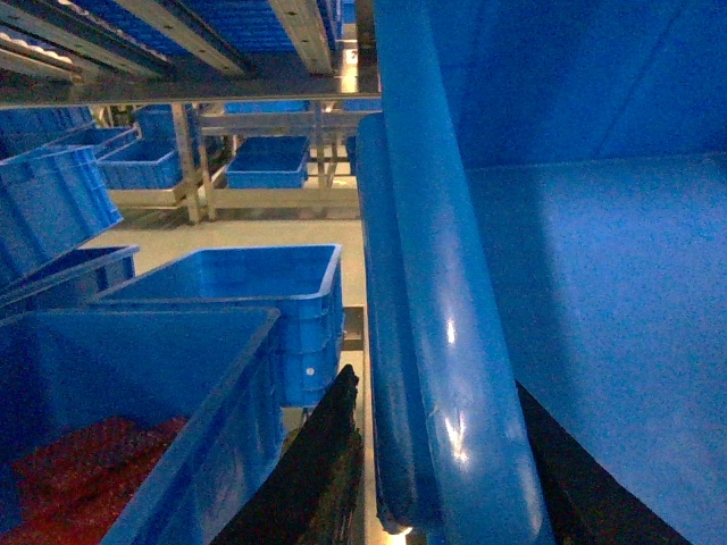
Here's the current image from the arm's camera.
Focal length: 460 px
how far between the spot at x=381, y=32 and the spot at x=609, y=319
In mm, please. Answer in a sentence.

The distance separating the spot at x=381, y=32 and the spot at x=609, y=319 is roughly 202 mm.

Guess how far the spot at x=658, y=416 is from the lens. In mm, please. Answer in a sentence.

Measured from the camera, the spot at x=658, y=416 is 225 mm away.

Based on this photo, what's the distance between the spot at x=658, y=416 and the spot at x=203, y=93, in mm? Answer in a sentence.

Going straight from the spot at x=658, y=416 to the spot at x=203, y=93 covers 818 mm.

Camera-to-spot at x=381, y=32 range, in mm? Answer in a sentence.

The camera sees the spot at x=381, y=32 at a depth of 113 mm.

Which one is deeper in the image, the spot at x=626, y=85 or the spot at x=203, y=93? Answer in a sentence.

Ranking the spot at x=203, y=93 and the spot at x=626, y=85 by depth, the farther comes out as the spot at x=203, y=93.

